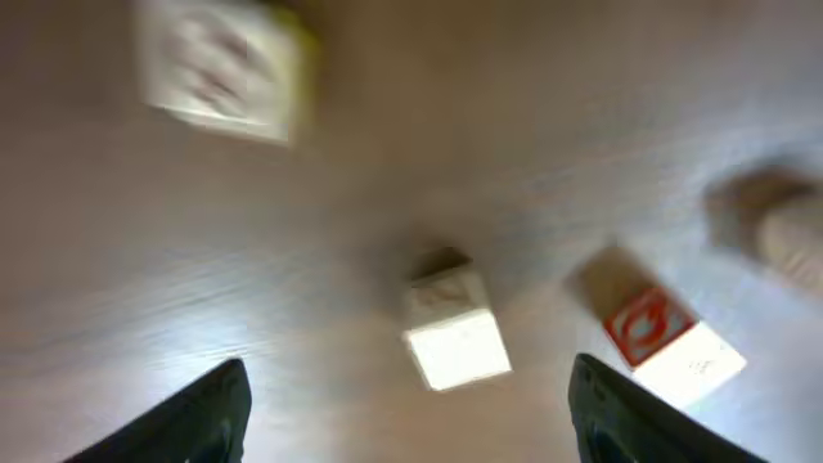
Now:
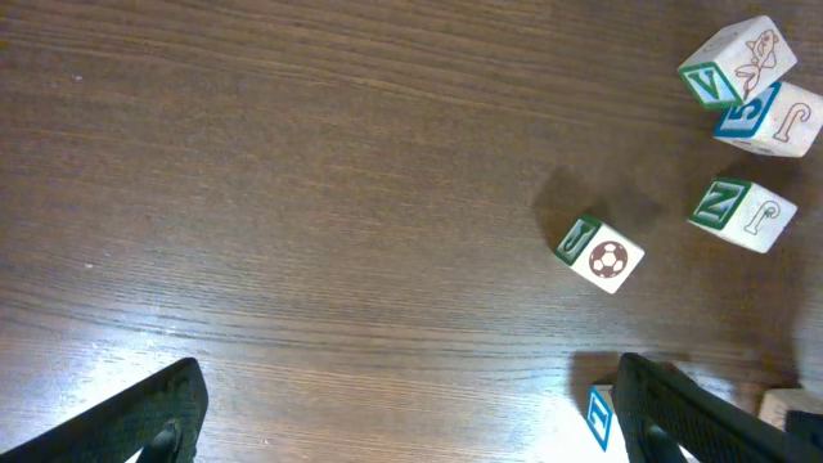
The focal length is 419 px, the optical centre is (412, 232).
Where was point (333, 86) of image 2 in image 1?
out of view
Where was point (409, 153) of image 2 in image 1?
out of view
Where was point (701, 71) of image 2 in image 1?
out of view
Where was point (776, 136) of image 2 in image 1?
out of view
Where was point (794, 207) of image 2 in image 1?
out of view
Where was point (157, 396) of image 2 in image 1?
on the gripper
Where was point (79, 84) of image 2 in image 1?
out of view
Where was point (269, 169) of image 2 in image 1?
out of view
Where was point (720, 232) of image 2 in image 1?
out of view
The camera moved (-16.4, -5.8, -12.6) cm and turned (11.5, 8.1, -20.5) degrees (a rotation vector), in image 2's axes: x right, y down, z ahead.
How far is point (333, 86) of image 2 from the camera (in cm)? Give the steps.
Match in image 1: out of view, so can't triangulate
Depth: about 23.0 cm
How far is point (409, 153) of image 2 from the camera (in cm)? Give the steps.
Match in image 1: out of view, so can't triangulate
Depth: about 24.0 cm
